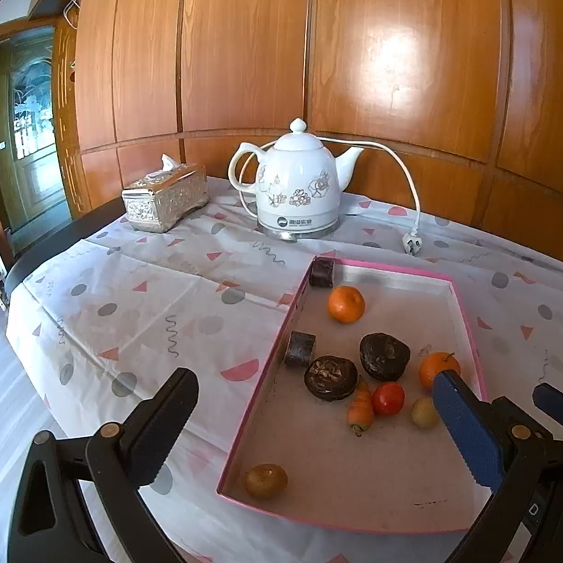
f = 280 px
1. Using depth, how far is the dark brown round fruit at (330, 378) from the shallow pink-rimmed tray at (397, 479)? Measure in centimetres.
approx. 10.0 cm
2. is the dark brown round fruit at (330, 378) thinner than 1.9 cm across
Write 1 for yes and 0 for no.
0
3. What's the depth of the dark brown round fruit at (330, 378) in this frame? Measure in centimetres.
approx. 21.9 cm
